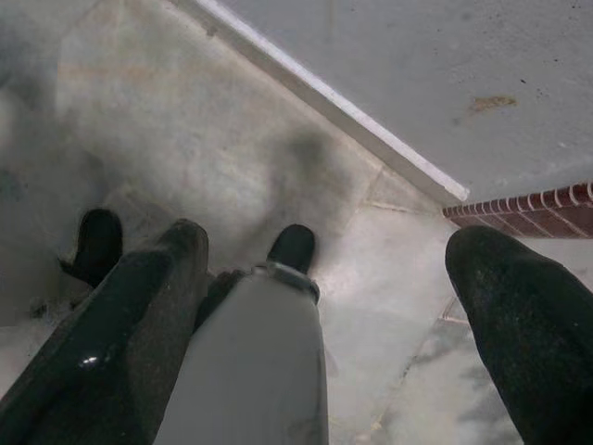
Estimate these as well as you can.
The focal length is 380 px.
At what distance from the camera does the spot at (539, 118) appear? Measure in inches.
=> approximately 12.3 in
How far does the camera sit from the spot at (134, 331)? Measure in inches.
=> approximately 2.4 in
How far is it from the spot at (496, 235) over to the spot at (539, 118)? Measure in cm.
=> approximately 28.8 cm
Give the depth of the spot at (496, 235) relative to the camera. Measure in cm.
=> approximately 8.7 cm
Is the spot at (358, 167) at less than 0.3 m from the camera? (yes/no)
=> no
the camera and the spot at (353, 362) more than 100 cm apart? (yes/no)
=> no
